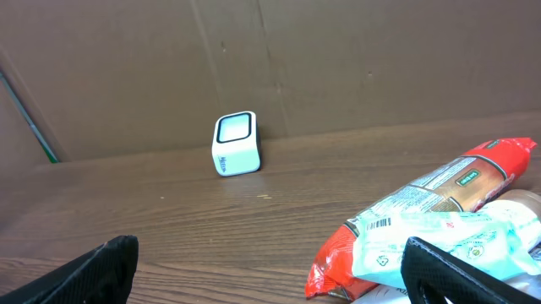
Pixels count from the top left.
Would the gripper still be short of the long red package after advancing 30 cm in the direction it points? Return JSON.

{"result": false}

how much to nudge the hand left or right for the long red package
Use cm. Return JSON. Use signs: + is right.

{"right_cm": 21.4}

